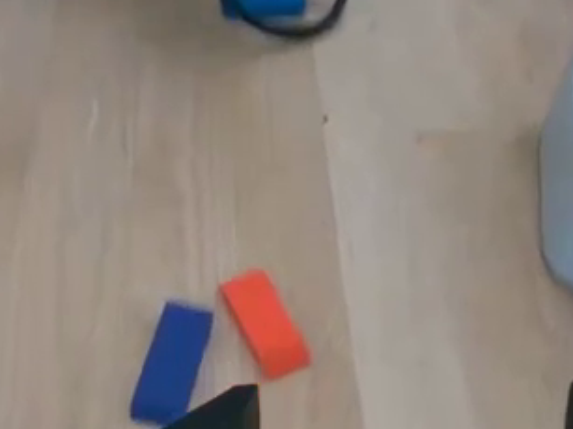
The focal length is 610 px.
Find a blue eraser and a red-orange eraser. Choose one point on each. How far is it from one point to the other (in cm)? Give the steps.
Blue eraser: at (187, 321), depth ≈ 24.4 cm
Red-orange eraser: at (273, 338), depth ≈ 24.5 cm
Offset across the image ≈ 3.5 cm
Depth offset = 24.5 - 24.4 = 0.1 cm
Straight-line distance = sqrt(offset across the image^2 + depth offset^2) = sqrt(3.5^2 + 0.1^2) = 3.5 cm
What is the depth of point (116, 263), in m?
0.258
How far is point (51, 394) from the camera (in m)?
0.227
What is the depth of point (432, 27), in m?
0.374
